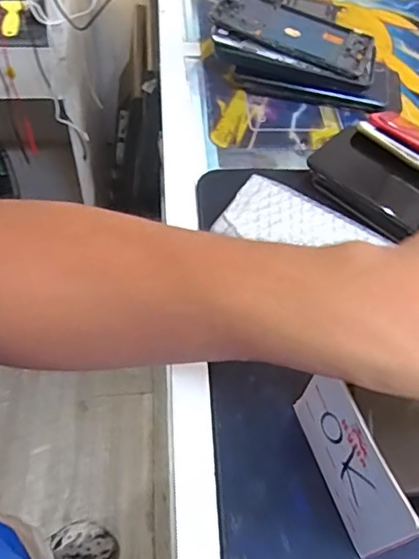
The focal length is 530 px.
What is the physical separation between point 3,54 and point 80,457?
0.94m

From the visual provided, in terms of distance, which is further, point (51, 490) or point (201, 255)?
point (51, 490)

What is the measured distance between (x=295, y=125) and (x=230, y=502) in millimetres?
350

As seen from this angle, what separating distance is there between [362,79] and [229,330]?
0.37m

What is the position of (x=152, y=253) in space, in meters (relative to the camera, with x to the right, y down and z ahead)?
(-0.025, -0.011, 0.235)

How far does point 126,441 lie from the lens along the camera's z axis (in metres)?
1.37

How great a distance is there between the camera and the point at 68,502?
131.3cm

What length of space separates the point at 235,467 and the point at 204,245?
168mm

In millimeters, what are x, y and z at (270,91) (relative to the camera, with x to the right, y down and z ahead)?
(62, -189, 522)

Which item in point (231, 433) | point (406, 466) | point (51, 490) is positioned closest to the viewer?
point (406, 466)

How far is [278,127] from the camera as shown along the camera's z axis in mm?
506

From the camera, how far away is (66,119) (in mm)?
1097

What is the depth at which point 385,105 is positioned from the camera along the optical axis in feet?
1.67

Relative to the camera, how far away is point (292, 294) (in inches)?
8.08

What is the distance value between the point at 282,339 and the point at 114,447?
1251 millimetres

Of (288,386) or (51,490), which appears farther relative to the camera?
(51,490)

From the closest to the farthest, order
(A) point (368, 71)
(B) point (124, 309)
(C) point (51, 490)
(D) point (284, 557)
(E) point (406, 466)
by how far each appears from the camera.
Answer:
1. (B) point (124, 309)
2. (E) point (406, 466)
3. (D) point (284, 557)
4. (A) point (368, 71)
5. (C) point (51, 490)

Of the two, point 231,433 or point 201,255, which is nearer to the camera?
point 201,255

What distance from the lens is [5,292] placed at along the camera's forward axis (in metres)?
0.25

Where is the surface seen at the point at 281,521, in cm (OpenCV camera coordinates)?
(4.3, 14.3, 32.5)

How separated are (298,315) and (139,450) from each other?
1248 mm

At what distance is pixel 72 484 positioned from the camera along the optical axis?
1.33 metres

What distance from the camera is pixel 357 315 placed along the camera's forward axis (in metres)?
0.19
